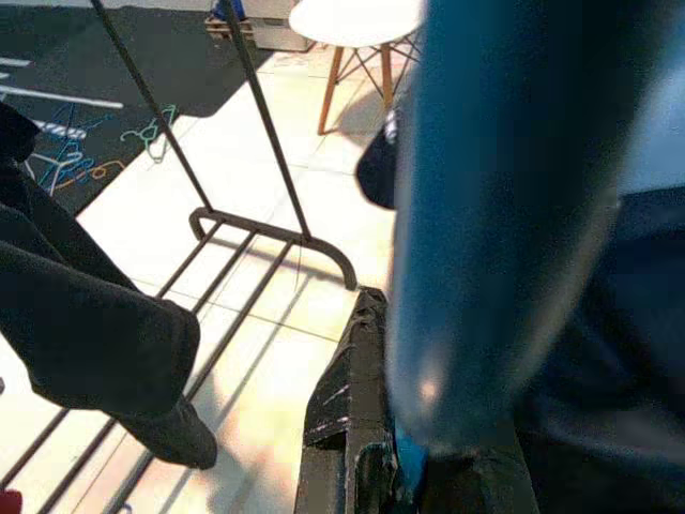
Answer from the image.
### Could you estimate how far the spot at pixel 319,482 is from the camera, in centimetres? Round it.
about 7 cm

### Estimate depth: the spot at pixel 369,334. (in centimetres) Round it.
about 9 cm

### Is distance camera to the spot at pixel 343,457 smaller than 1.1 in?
no

